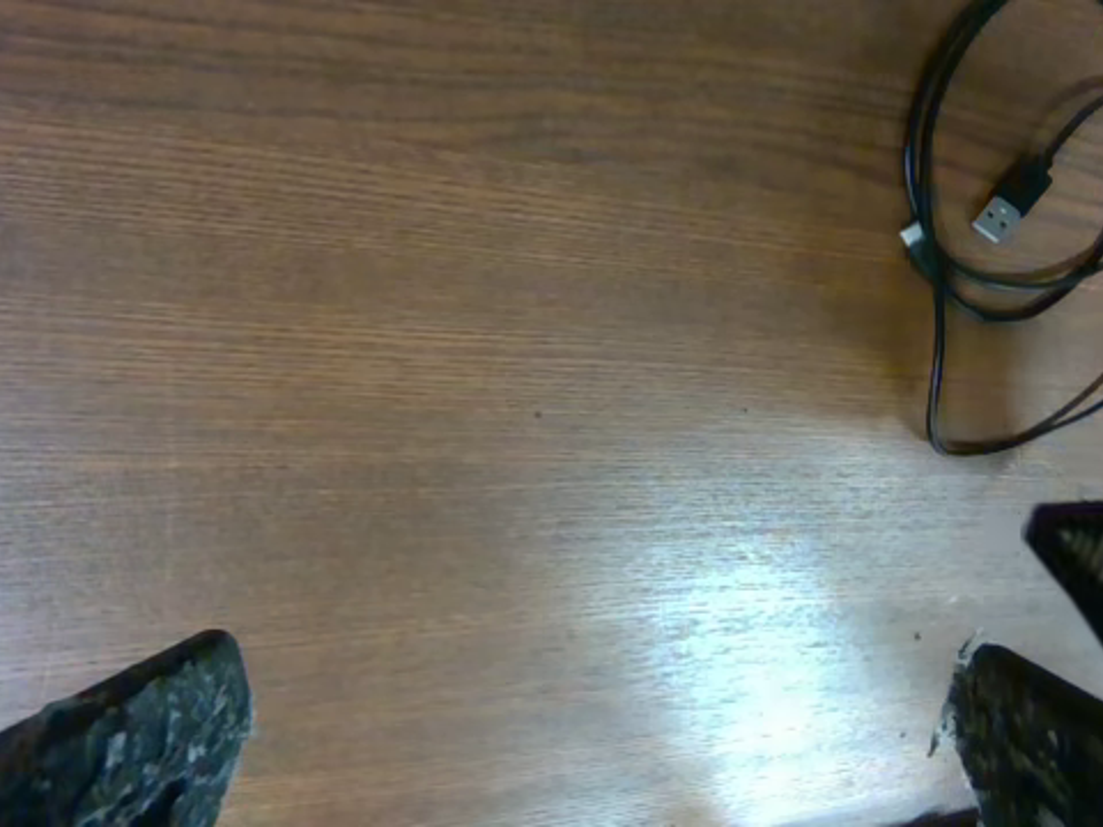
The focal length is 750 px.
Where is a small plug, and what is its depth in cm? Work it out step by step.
Location: (1026, 182)
Edges: (986, 235), (1045, 158)
Size in the image = sqrt((1045 - 986)^2 + (235 - 158)^2) = 97 px
True size: about 3.5 cm
Depth = focal length * true size / size in the image = 750 * 3.5 / 97 = 27.1 cm
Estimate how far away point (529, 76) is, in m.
0.222
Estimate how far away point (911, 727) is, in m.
0.371
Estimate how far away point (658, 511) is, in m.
0.285
